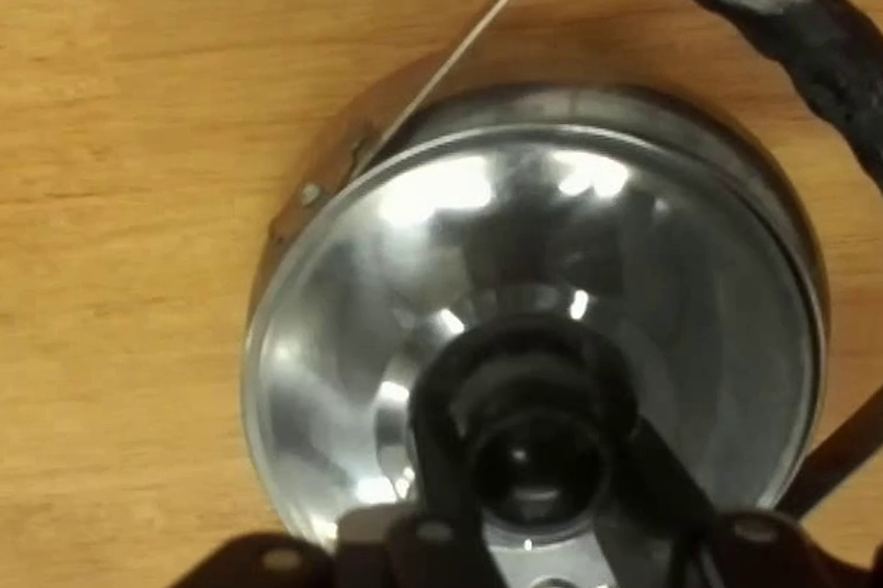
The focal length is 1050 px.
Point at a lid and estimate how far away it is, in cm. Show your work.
Location: (522, 220)
Endpoints: (248, 349), (814, 299)
Apparent size = √((814 - 248)² + (349 - 299)²) = 568 px
Real size ≈ 9.6 cm
Distance = focal length × real size / apparent size = 1050 × 9.6 / 568 = 17.7 cm
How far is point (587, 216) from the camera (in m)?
0.17
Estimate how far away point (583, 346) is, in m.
0.17
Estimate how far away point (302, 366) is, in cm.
18.0
